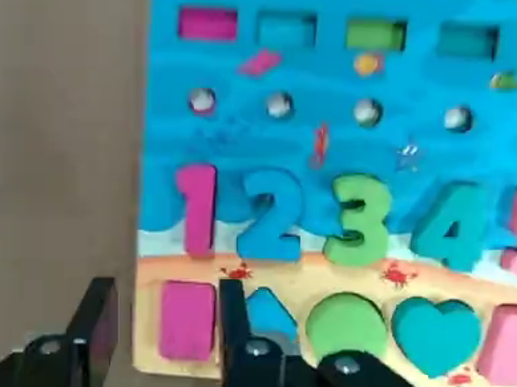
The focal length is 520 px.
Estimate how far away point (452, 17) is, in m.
0.208
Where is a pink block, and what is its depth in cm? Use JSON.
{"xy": [186, 337], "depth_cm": 22.1}
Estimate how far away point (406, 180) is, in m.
0.215
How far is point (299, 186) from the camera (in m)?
0.214
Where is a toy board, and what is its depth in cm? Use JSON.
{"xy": [390, 157], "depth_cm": 21.5}
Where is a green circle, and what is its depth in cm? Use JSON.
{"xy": [346, 322], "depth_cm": 21.8}
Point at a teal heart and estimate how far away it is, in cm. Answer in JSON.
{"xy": [437, 335], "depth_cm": 21.6}
